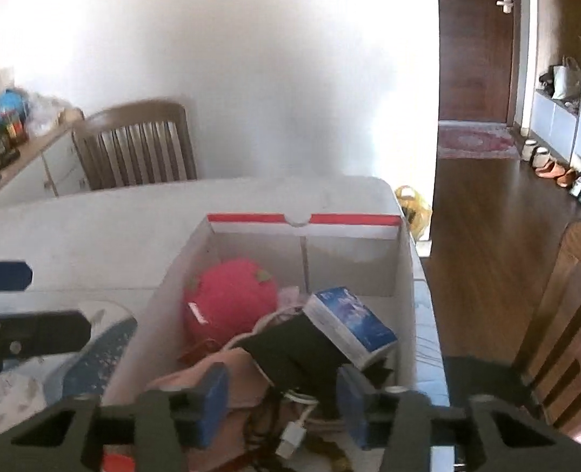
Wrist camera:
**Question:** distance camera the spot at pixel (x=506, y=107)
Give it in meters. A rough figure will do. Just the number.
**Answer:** 2.73

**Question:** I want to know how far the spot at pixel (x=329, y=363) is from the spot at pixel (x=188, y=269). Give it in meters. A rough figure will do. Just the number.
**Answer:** 0.17

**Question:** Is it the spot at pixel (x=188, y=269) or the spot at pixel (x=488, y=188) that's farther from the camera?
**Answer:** spot at pixel (x=488, y=188)

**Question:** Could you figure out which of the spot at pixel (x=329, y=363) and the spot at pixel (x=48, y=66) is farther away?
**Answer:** spot at pixel (x=48, y=66)

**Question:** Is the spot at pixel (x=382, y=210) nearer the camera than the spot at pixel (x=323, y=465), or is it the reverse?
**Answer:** spot at pixel (x=323, y=465)

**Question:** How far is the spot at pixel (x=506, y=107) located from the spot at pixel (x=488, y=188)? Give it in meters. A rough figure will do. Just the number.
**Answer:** 1.14

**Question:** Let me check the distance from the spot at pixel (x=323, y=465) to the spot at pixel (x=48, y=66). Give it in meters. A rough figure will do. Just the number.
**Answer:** 1.58

